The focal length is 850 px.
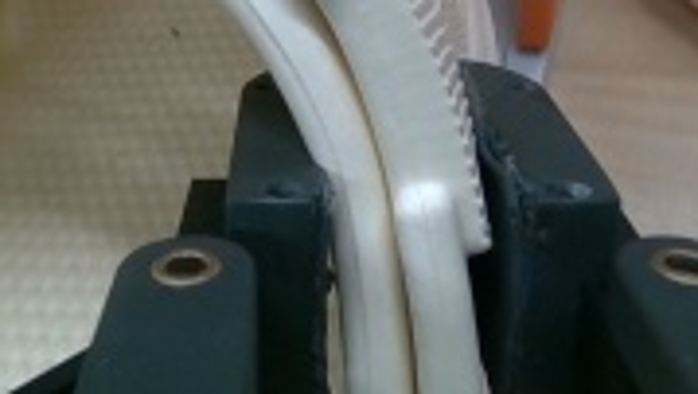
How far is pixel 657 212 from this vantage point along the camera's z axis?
18.8 cm

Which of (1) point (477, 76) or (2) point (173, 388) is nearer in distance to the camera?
(2) point (173, 388)

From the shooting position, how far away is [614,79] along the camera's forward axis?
0.666 ft

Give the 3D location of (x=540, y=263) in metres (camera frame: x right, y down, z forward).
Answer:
(0.017, 0.006, 0.078)

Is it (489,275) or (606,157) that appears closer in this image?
(489,275)

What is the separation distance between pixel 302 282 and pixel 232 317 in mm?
13

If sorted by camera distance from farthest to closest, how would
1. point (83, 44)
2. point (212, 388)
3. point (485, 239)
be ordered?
point (83, 44) > point (485, 239) > point (212, 388)

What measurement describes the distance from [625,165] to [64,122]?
0.126 metres

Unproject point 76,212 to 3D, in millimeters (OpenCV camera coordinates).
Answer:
(-59, 3, 183)

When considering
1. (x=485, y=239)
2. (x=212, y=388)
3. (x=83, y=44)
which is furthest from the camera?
(x=83, y=44)

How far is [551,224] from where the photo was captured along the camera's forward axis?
0.251 ft

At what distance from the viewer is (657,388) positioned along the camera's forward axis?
2.57 inches

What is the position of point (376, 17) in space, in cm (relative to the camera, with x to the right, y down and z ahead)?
(0.3, -1.7, 8.0)

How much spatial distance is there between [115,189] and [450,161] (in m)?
0.121

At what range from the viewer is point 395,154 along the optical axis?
82 mm

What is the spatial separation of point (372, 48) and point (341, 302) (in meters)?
0.025

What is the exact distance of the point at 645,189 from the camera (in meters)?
0.191

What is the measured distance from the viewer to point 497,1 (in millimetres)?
206

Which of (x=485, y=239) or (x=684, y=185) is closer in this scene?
(x=485, y=239)

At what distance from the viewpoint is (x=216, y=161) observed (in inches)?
7.43

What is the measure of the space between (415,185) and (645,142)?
129 mm

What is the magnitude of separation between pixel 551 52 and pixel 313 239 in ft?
0.483

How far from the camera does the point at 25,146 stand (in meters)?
0.183
